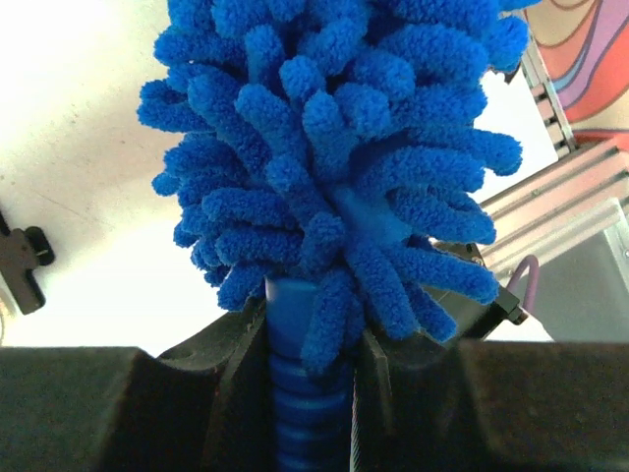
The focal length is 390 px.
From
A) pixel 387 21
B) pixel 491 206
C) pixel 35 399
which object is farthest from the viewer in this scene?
pixel 491 206

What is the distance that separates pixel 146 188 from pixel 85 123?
77 millimetres

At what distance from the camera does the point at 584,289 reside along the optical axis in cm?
43.9

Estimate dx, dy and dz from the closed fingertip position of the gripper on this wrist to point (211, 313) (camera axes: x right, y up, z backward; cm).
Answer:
(-9.6, -5.6, -21.6)

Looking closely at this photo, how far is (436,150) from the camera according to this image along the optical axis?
9.3cm

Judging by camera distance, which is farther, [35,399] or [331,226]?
[331,226]

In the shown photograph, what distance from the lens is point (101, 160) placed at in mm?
344

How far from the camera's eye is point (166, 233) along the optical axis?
356 millimetres

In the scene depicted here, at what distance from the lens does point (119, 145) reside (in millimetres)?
346

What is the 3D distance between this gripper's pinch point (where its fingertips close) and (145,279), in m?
0.257

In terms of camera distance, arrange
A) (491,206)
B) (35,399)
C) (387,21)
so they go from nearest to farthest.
(35,399)
(387,21)
(491,206)

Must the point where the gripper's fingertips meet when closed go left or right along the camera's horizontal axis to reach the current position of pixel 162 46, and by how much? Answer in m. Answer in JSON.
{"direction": "left", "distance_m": 0.038}

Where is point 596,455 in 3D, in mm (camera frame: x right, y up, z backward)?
(21, -16, -28)

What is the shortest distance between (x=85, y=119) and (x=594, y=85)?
1.737 ft

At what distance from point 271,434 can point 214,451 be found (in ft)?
0.156

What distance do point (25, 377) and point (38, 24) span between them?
417 mm

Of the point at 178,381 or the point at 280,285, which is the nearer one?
the point at 178,381

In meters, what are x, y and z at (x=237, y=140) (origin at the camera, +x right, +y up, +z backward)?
(-0.020, 0.025, -0.099)

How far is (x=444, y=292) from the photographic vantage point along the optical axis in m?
0.266

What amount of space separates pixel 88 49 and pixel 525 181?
0.452 m

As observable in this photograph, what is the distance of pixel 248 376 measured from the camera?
74mm

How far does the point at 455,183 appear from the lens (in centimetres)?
9.2

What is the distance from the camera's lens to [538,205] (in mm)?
424

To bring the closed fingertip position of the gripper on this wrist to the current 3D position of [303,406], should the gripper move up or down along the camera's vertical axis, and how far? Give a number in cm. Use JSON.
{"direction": "down", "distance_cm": 2.6}

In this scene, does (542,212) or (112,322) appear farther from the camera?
(542,212)

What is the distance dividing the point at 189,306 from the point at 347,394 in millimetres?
289

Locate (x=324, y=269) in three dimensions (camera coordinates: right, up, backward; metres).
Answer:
(0.003, -0.009, -0.101)
